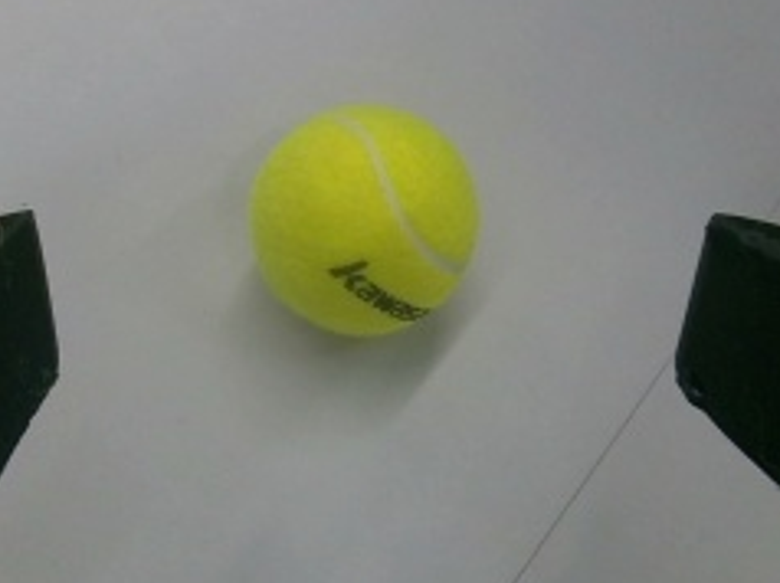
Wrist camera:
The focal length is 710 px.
[INFO] object width the ball @ <365, 221>: 2.4 inches
[INFO] the ball @ <365, 221> range from camera: 7.0 inches
